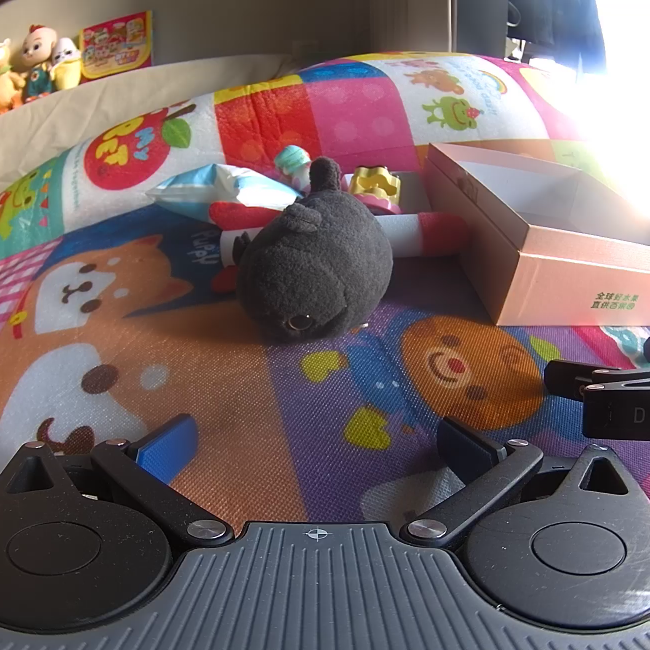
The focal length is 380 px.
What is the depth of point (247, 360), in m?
0.190
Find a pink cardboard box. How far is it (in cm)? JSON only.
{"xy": [558, 251], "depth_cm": 17.7}
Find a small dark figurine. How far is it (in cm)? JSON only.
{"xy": [313, 274], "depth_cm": 15.8}
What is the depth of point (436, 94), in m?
0.351
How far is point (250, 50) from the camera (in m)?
0.891
